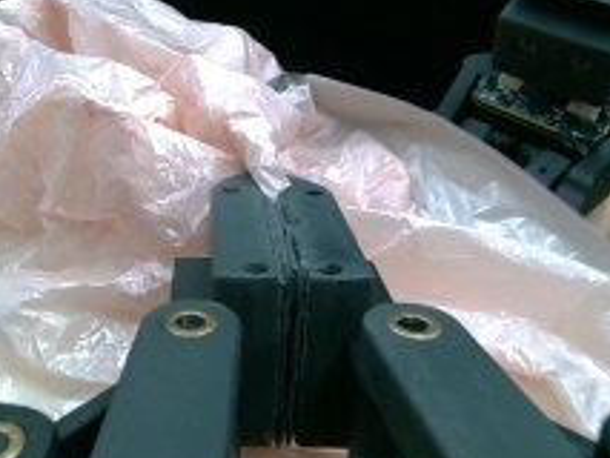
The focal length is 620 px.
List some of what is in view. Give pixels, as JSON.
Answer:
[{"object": "bag", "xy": [93, 141]}]

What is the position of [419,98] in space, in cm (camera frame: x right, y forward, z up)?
(22.0, 125.8, 25.8)

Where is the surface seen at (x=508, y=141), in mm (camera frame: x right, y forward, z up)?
(76, 248, 34)

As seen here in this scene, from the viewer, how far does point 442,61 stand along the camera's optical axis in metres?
1.21

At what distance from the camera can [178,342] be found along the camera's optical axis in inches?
2.73

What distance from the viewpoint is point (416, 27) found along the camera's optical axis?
1.19m

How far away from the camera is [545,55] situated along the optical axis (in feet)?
0.76

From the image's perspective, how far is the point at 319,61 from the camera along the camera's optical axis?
1.29 metres

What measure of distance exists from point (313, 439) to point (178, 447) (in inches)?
1.51

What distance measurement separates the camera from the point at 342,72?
1.28 m

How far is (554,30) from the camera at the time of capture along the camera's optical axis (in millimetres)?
222

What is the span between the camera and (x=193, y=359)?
67 millimetres
